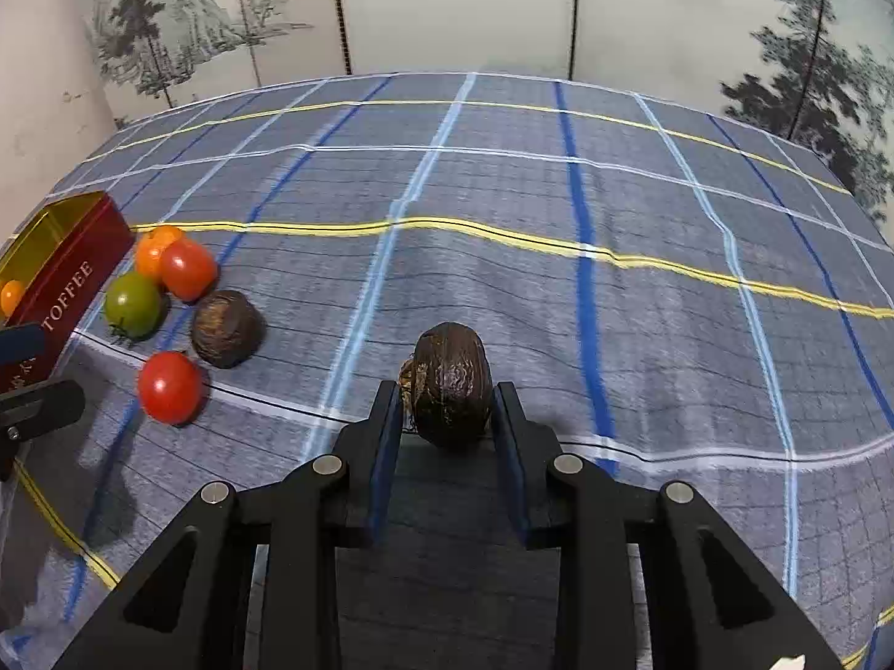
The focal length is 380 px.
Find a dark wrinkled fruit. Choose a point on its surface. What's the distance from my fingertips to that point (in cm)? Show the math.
Where the fingertips would meet: at (448, 399), depth: about 12.9 cm
Dark wrinkled fruit: at (451, 386), depth: about 10.2 cm
Ahead = object depth - fingertip depth = 10.2 - 12.9 = -2.7 cm
Right of the fingertips: about 0.1 cm
Down from the fingertips: about -1.1 cm
Straight-line distance = sqrt(ahead^2 + right^2 + down^2) = sqrt((-2.7)^2 + 0.1^2 + (-1.1)^2) = 2.9 cm
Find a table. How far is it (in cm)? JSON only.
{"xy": [632, 308], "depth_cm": 16.3}
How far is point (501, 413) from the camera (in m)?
0.099
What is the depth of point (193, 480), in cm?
11.5
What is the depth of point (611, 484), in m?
0.068
